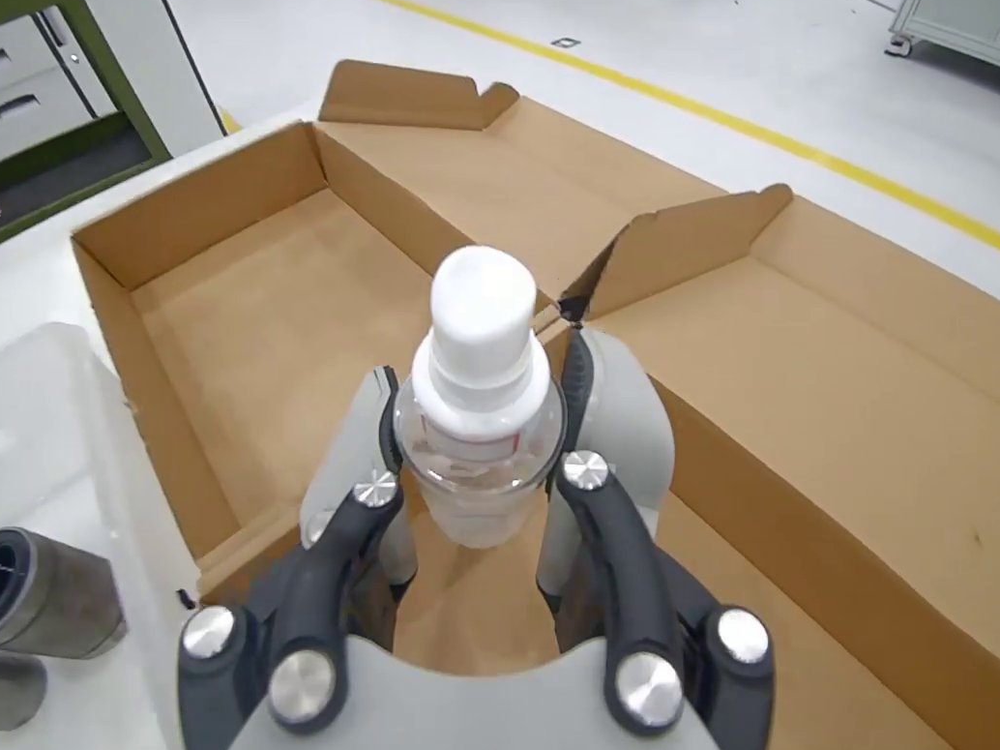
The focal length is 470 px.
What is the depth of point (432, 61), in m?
2.201
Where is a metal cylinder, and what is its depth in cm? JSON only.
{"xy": [24, 591], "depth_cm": 18.8}
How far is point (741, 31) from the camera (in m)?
2.260
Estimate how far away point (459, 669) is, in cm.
22.2
